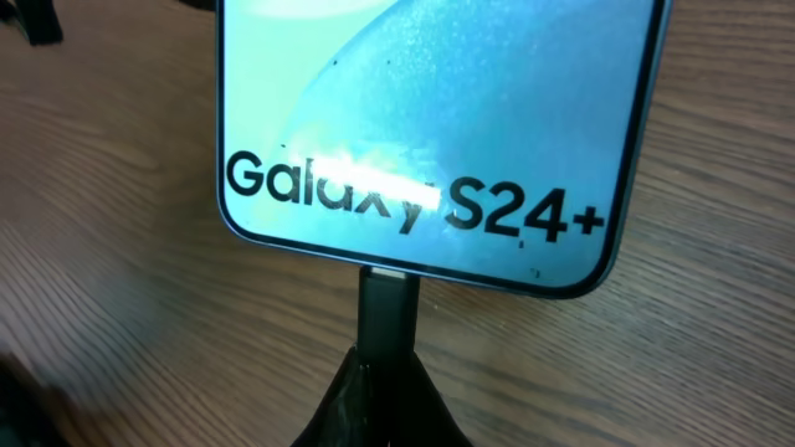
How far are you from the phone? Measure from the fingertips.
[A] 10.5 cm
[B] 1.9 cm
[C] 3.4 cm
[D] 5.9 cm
D

